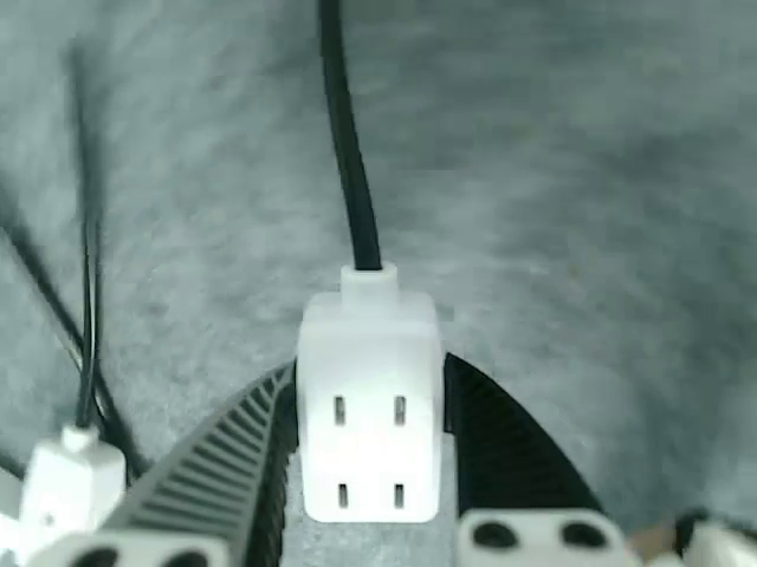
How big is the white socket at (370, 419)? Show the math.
True size ≈ 5.6 cm
Edges: (370, 272), (370, 522)
Size in pixels = 522 − 272 = 250 px
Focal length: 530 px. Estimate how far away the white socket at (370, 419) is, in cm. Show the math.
Depth = focal length × true size / size in pixels = 530 × 5.6 / 250 = 11.9 cm
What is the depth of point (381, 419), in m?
0.113
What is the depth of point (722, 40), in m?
0.156
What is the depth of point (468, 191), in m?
0.177
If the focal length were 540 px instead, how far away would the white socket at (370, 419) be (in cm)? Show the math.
Depth = focal length × true size / size in pixels = 540 × 5.6 / 250 = 12.1 cm
